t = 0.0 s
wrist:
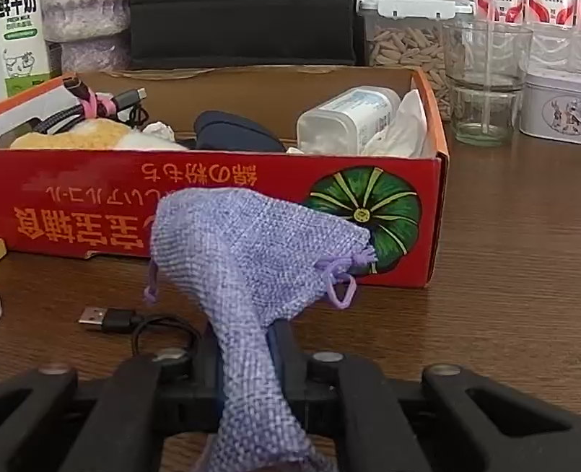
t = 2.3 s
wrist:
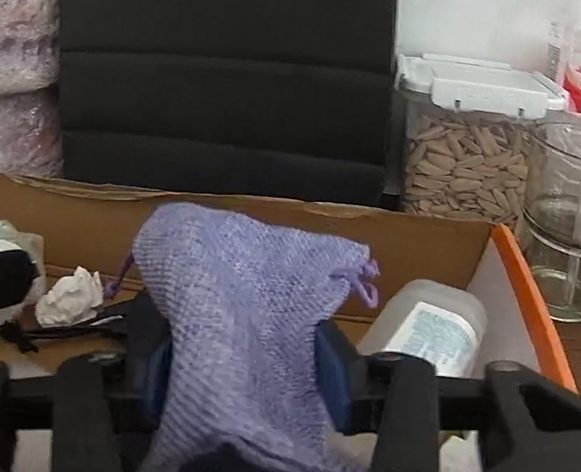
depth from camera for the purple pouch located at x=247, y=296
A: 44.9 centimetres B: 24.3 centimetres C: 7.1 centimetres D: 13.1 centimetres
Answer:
D
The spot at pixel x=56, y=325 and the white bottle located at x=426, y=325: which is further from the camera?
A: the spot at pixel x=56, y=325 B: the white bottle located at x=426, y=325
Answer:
A
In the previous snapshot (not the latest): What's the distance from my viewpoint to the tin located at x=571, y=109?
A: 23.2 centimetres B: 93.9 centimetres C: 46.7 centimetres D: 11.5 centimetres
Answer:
C
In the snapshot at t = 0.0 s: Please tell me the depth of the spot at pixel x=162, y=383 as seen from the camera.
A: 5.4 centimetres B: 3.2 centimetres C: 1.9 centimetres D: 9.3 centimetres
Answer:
D
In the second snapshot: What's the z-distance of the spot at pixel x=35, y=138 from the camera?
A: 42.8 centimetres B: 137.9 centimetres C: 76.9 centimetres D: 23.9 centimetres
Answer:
A
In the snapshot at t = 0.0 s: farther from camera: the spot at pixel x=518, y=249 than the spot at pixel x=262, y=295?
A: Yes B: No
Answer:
A
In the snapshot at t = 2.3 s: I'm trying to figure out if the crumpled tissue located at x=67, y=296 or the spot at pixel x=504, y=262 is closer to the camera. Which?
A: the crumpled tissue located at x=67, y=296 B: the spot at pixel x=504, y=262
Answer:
B
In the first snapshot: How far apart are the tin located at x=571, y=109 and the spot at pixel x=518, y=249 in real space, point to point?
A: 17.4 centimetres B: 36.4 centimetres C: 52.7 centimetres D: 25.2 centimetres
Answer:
D
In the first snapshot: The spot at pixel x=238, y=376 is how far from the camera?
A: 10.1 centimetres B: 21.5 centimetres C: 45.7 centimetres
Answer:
A
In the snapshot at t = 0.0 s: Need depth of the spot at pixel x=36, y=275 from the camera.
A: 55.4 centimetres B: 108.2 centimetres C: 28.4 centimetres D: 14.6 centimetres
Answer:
C
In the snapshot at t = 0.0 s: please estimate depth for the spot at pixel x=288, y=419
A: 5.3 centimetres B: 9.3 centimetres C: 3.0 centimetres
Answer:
B
